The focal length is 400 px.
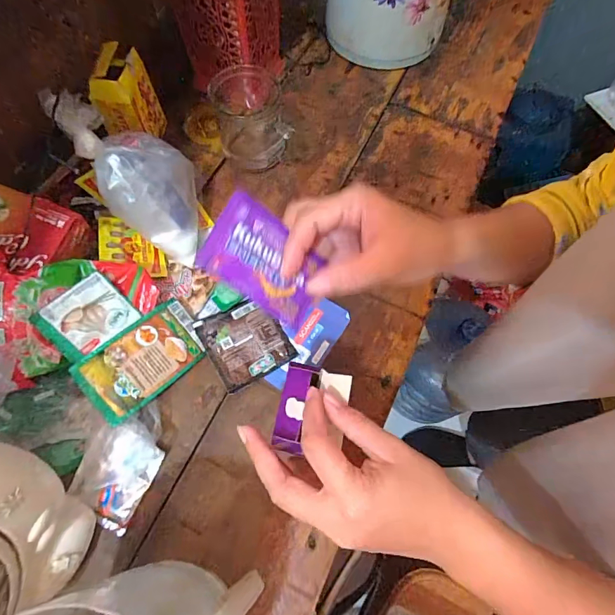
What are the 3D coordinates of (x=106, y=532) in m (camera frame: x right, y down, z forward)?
(-0.161, 0.179, 0.332)

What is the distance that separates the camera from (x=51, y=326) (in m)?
0.332

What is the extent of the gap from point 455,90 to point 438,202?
0.183 metres

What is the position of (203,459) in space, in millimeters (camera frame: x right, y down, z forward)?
(-89, 130, 351)

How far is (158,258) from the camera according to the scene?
39.8cm

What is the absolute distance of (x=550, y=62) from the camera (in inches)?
36.86

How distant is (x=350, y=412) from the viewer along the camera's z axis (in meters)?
0.266

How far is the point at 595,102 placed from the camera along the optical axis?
3.260 ft

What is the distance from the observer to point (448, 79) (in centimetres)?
51.2

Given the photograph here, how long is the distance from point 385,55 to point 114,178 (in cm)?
37.8

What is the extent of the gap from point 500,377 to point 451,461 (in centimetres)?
86.3

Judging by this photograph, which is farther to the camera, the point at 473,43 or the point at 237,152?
the point at 473,43

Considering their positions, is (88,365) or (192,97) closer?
(88,365)

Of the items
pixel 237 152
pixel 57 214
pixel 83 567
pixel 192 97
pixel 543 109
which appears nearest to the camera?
pixel 83 567

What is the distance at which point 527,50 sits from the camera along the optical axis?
20.45 inches

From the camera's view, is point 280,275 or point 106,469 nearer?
point 280,275

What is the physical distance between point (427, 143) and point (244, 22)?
9.73 inches

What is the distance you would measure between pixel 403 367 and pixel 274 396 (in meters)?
0.124

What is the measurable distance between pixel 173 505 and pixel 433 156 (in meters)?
0.454

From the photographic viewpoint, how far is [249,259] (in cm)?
23.0

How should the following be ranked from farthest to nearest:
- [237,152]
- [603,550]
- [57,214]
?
1. [237,152]
2. [57,214]
3. [603,550]

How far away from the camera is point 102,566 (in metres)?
0.321

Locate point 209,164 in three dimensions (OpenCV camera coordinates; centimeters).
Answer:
(-11.7, -17.3, 46.9)
